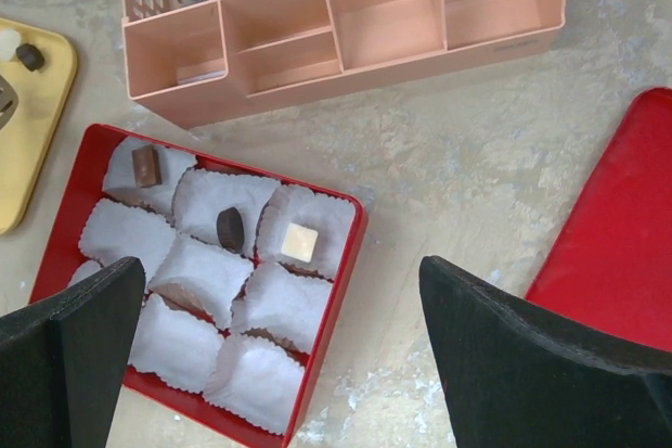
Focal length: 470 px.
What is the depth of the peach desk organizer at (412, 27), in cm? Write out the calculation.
Actual size ≈ 33.3 cm
Edges: (124, 38), (555, 38)
Apparent size = 555 − 124 = 431 px
Distance from the camera = focal length × actual size ÷ apparent size = 470 × 33.3 ÷ 431 = 36.3 cm
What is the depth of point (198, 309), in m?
0.414
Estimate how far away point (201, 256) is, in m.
0.418
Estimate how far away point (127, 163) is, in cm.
44.3
